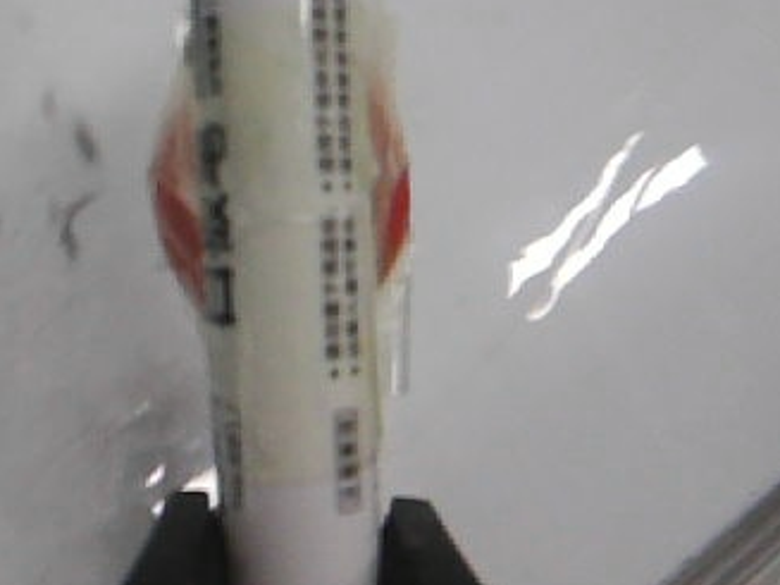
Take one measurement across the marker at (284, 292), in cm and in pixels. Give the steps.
Actual size ≈ 1.7 cm
Edge pixels: (199, 295), (375, 289)
Apparent size = √((375 - 199)² + (295 - 289)²) = 176 px
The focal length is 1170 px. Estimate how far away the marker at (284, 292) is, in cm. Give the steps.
Depth = focal length · actual size / apparent size = 1170 · 1.7 / 176 = 11.3 cm
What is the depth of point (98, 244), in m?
0.169
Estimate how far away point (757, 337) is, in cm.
21.3
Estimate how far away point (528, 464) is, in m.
0.190
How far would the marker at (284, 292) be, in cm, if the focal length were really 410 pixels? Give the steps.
Depth = focal length · actual size / apparent size = 410 · 1.7 / 176 = 4.0 cm
